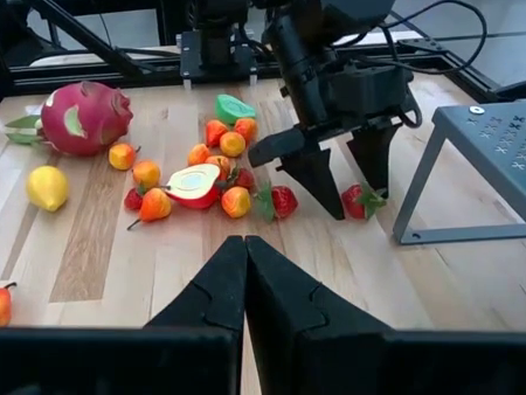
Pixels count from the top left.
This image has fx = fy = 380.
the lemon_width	40 millimeters.
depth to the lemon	394 millimeters.
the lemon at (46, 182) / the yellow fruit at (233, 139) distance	214 millimeters.
